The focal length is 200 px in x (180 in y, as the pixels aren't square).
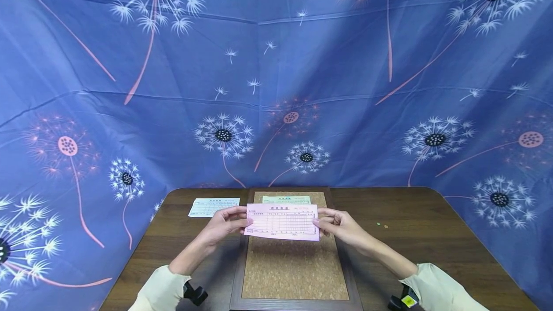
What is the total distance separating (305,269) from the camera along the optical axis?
1.764ft

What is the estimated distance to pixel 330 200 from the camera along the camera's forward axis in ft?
2.373

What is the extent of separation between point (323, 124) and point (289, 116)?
0.353 feet

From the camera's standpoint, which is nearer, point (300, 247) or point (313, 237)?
point (313, 237)

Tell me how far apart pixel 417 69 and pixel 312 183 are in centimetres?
48.2

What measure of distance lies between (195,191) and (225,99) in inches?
18.60

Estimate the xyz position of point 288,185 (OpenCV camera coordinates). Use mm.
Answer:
(46, 125, 777)

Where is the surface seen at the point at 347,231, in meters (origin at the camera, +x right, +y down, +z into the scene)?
(0.146, 0.172, 0.424)

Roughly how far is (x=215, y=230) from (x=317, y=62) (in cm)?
44.9

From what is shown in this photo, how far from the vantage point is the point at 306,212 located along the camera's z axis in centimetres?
47.9

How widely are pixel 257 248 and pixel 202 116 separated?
435mm

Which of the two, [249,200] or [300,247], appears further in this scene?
[249,200]

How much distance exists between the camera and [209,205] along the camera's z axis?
72.5cm

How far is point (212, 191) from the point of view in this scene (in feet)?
2.623

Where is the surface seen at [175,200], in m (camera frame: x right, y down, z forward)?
(-0.380, 0.186, 0.758)

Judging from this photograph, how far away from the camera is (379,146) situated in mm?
653

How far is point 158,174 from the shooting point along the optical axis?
715 millimetres

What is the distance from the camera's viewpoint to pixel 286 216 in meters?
0.476

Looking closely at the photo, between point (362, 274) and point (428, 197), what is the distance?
43.1cm

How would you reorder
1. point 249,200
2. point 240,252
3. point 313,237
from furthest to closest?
point 249,200 > point 240,252 > point 313,237

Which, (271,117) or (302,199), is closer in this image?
(271,117)

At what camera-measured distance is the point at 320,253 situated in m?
0.569

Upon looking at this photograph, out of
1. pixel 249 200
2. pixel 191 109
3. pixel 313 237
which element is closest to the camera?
pixel 313 237
